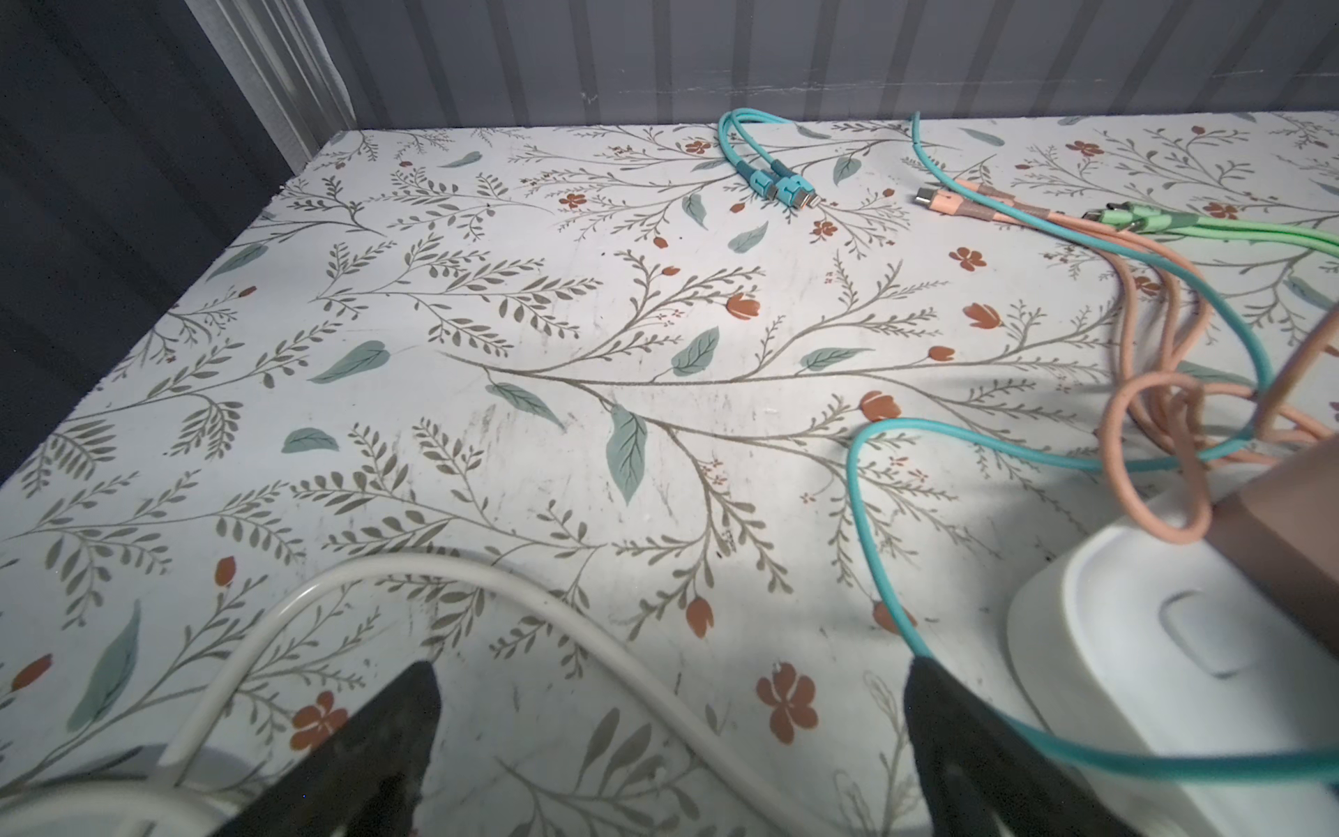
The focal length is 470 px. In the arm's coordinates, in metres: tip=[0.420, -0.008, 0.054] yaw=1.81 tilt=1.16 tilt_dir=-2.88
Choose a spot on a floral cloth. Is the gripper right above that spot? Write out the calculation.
Floral cloth: pixel (518, 353)
Going straight down, the gripper lands at: (673, 724)
Offset right in the image ≈ -0.066 m
Offset up in the image ≈ 0.131 m
Image right, in the arm's axes = (cos(yaw), sin(yaw)) = (cos(1.81), sin(1.81)) = (-0.237, 0.972)
Image up, in the arm's axes = (-sin(yaw), cos(yaw)) = (-0.972, -0.237)
Move = offset right × image right + offset up × image up = -0.066 × (-0.237, 0.972) + 0.131 × (-0.972, -0.237) = (-0.112, -0.095) m
New position = tip + move = (0.420, -0.008) + (-0.112, -0.095) = (0.308, -0.103) m
Distance to move = √((-0.112)² + (-0.095)²) = 0.147 m
Lined up (within 0.02 m)? 0.147 ≥ 0.02, so no
